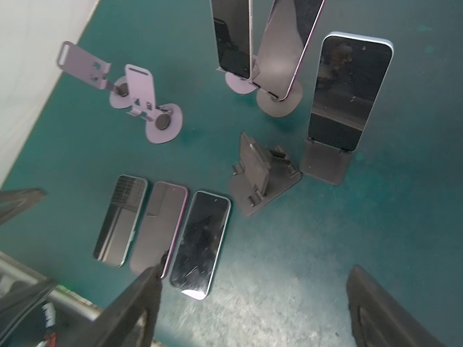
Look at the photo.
To come at the silver phone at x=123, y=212 from its side facing away from the gripper, should you approach it from its left or right, in the camera's view? Answer in JSON.
Answer:
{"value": "left"}
With columns numbered from the right edge, is the column shift that would bring the silver phone to the centre negative or positive? Answer in JSON.
Answer:
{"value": "negative"}
